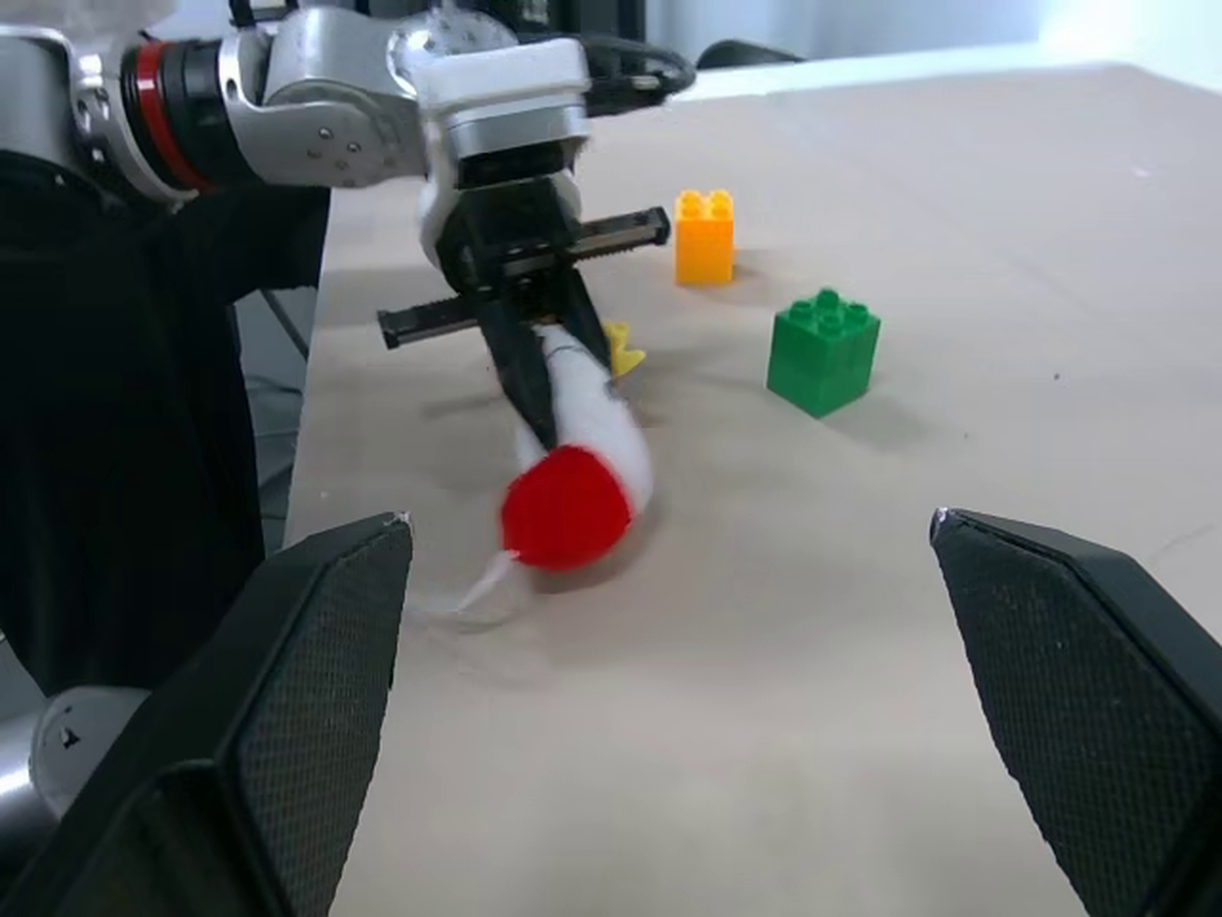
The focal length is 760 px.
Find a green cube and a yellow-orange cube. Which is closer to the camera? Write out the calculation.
Green cube: at (825, 339), depth ≈ 28.9 cm
Yellow-orange cube: at (701, 214), depth ≈ 38.7 cm
Compare the depths: 28.9 < 38.7
Closer: green cube
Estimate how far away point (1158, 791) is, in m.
0.062
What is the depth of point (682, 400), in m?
0.321
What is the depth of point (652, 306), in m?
0.388
